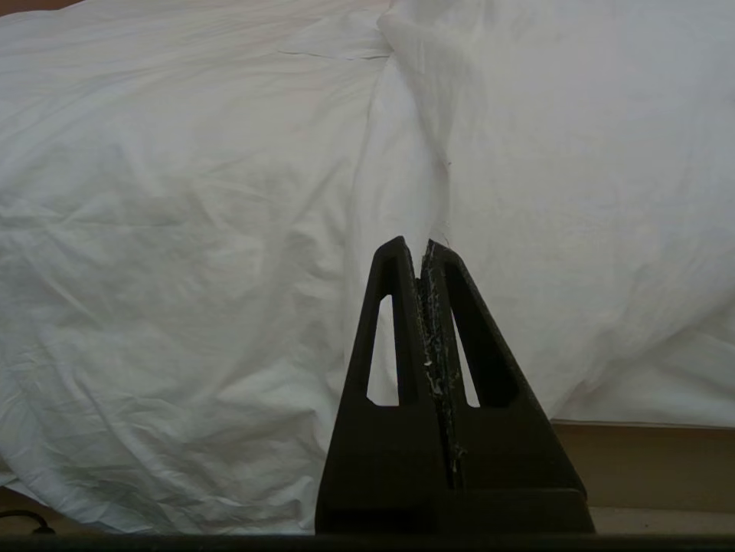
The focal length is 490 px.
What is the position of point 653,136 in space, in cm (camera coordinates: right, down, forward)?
(20.4, -9.9, 34.3)

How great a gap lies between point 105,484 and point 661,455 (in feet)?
2.139

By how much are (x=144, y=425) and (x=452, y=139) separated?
0.375m

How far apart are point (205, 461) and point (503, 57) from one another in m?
0.448

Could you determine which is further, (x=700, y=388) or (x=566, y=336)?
(x=700, y=388)

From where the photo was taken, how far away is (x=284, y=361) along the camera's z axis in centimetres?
43.5

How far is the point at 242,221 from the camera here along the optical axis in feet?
1.369

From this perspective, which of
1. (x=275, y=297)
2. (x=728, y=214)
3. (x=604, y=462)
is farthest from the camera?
(x=604, y=462)

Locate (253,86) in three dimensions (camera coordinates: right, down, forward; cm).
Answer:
(-11.1, -18.4, 48.4)

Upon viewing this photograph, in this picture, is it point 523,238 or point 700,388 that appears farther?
point 700,388

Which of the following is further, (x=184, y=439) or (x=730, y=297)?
(x=184, y=439)

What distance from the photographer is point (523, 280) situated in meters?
0.342

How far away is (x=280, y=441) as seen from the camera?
1.538 feet

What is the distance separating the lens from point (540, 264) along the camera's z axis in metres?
0.340

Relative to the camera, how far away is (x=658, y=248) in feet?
1.103

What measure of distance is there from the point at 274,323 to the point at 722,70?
403mm

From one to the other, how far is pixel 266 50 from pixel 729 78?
0.472m

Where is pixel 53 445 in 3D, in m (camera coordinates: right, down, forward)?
(-0.319, 0.172, 0.509)

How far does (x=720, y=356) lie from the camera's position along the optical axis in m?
0.422

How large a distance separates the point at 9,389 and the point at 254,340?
269mm

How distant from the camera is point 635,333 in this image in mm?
354

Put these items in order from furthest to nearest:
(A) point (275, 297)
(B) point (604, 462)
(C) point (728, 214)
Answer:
(B) point (604, 462), (A) point (275, 297), (C) point (728, 214)

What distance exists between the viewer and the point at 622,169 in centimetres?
33.9
